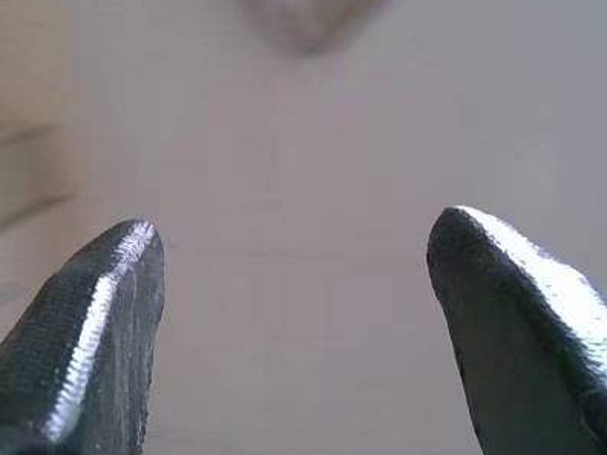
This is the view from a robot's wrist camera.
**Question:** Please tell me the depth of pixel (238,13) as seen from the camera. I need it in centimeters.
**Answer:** 46.7 centimeters

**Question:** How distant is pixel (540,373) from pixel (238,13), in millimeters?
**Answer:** 444 millimeters

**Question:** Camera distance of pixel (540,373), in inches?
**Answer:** 2.7 inches

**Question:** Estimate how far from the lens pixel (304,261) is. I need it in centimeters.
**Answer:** 52.5 centimeters

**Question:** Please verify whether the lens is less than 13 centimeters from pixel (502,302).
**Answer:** yes

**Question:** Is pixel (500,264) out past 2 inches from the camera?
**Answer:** yes

